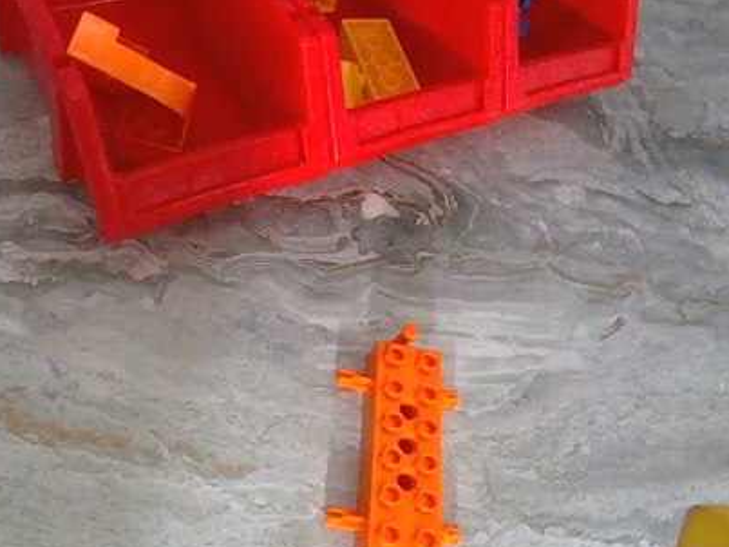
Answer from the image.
What's the camera's distance to point (646, 470)? Roughly is fine. About 0.37m.
What depth would a depth sensor at the camera report for point (293, 211)? Roughly is fine. The depth is 0.38m.
Camera-to-point (125, 297) range? Roughly is fine. Maybe 0.32m.
Depth estimate for point (467, 544), please. Roughly is fine. The depth is 0.32m.
Measure the straight-line distance from point (85, 17) to point (321, 252). Roughly is fine. Best guess: 0.16m.
